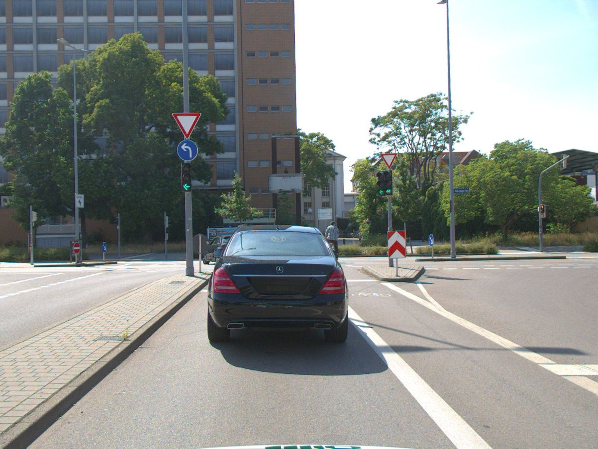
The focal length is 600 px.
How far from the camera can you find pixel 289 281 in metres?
6.99

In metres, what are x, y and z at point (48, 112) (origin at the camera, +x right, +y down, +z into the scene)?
(-22.25, -9.44, 52.87)

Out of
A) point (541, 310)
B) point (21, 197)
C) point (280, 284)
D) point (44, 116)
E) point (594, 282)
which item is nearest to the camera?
point (280, 284)

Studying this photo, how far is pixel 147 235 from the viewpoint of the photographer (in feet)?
197

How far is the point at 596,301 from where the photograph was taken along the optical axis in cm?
1276

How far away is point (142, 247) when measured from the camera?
55956mm

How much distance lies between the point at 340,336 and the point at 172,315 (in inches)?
143

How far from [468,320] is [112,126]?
5033cm

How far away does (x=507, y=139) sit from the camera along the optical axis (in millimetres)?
50931

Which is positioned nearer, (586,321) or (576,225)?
(586,321)

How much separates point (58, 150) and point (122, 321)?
4825 centimetres

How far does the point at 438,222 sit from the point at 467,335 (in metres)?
55.7

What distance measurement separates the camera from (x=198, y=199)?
2292 inches

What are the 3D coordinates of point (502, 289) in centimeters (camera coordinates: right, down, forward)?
(498, 151, 1498)

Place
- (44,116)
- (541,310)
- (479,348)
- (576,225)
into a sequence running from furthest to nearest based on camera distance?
(576,225) → (44,116) → (541,310) → (479,348)

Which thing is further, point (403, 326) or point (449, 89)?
point (449, 89)

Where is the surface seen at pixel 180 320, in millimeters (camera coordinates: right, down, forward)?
(-1911, 1469, 9657)

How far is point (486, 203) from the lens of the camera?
48.3 m

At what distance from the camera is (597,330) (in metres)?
9.17

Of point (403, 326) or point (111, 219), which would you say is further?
point (111, 219)

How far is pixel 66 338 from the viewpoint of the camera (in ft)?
25.0

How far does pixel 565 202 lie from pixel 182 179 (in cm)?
3344

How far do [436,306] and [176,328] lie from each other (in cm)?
532
